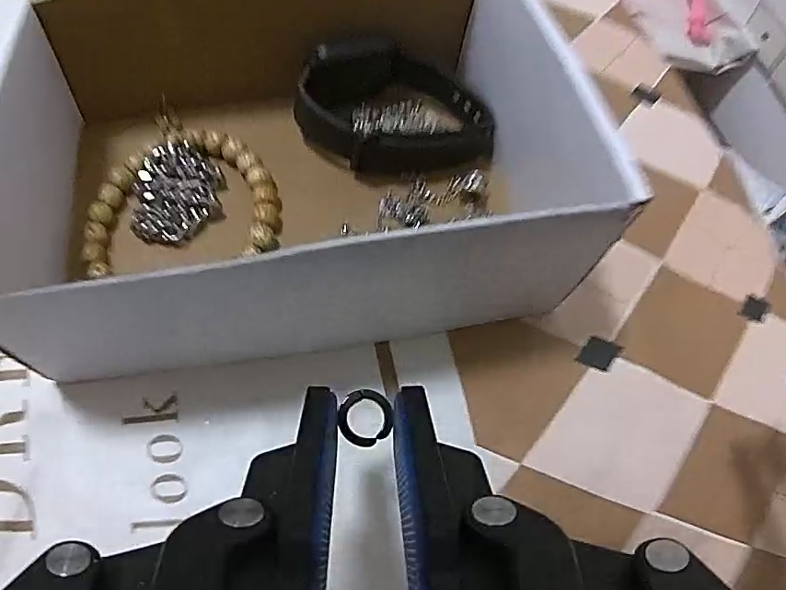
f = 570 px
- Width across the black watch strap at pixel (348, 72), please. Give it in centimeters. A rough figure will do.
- Probably around 7 cm.
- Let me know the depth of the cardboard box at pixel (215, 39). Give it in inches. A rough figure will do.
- I'd estimate 8 in.
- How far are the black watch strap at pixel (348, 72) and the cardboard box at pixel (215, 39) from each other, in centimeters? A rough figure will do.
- 5 cm
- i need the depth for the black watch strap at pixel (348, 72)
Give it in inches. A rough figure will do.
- Looks like 8 in.
